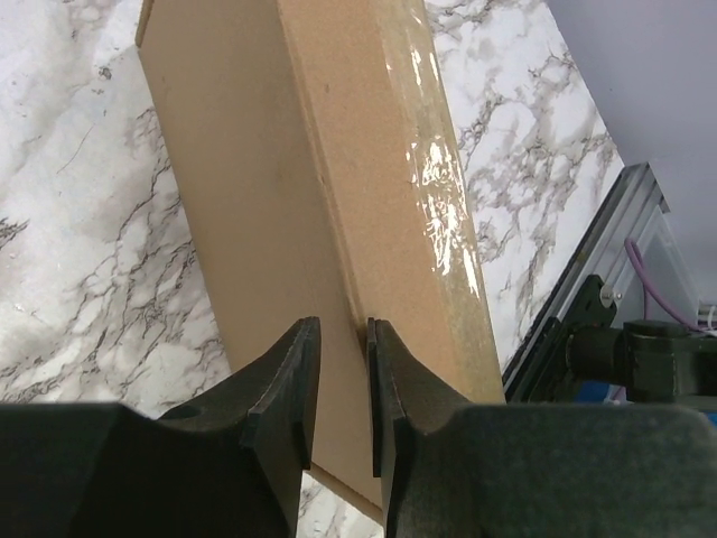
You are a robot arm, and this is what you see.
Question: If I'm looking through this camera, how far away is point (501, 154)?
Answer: Approximately 46.5 cm

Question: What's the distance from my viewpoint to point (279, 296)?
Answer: Approximately 19.9 cm

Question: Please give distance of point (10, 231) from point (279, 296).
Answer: Approximately 16.8 cm

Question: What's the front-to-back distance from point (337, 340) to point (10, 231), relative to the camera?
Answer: Approximately 8.0 cm

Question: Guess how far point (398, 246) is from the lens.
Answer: Approximately 16.2 cm

